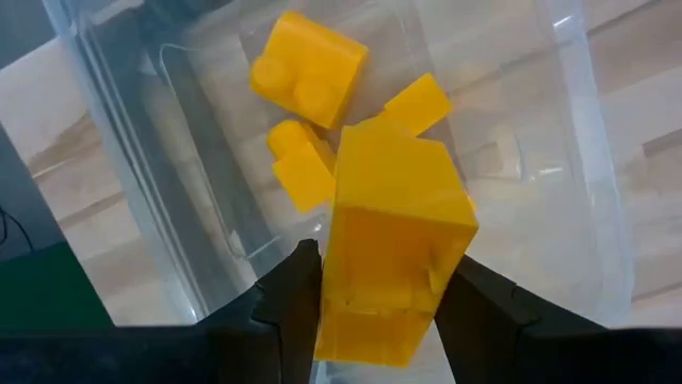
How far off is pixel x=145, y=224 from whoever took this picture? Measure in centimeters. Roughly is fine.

32 centimeters

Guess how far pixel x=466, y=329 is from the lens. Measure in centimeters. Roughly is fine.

8 centimeters

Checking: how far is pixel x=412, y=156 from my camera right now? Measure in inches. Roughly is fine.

4 inches

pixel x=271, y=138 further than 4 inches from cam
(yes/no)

Yes

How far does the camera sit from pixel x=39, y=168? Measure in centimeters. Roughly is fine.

32 centimeters

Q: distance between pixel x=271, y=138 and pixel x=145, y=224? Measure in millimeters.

172 millimeters

